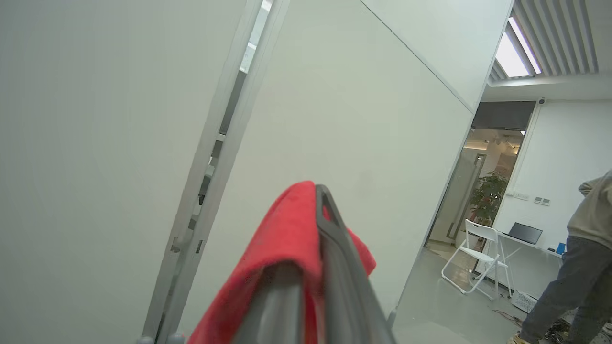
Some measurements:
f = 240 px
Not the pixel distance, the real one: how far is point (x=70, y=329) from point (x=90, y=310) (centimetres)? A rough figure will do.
6 cm
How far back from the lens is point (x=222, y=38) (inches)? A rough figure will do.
19 in
